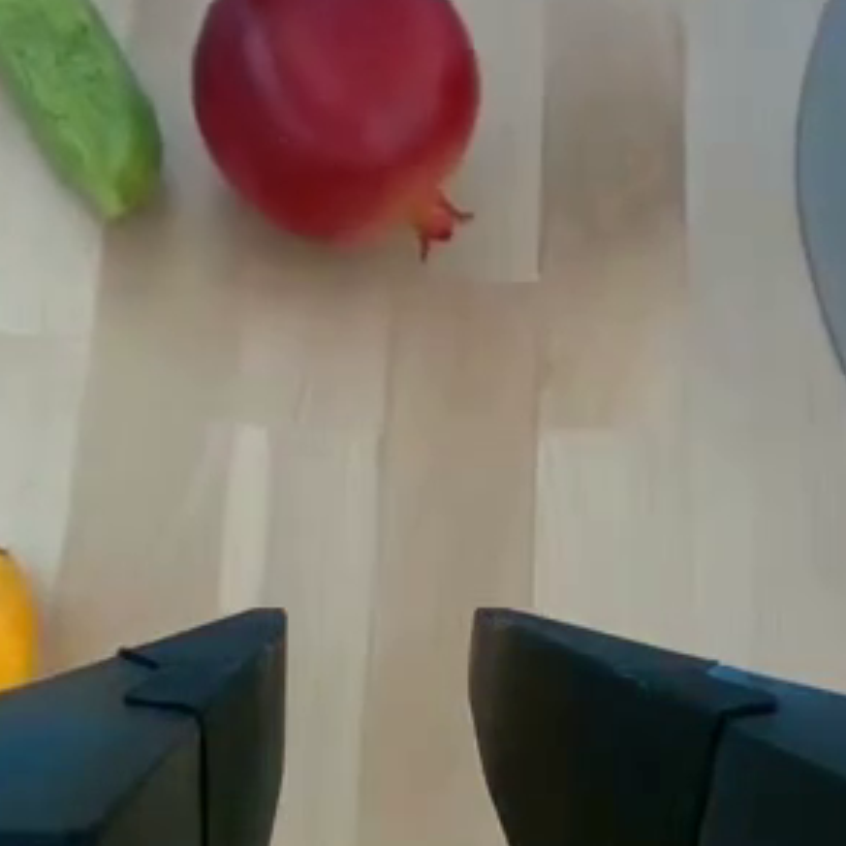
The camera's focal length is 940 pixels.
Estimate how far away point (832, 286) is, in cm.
29.7
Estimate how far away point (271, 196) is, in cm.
26.2
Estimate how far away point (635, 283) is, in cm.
30.0
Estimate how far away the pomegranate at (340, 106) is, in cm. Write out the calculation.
Physical size ≈ 7.8 cm
Edges: (193, 106), (478, 106)
Apparent size = 478 - 193 = 285 px
Depth = focal length × physical size / apparent size = 940 × 7.8 / 285 = 25.7 cm
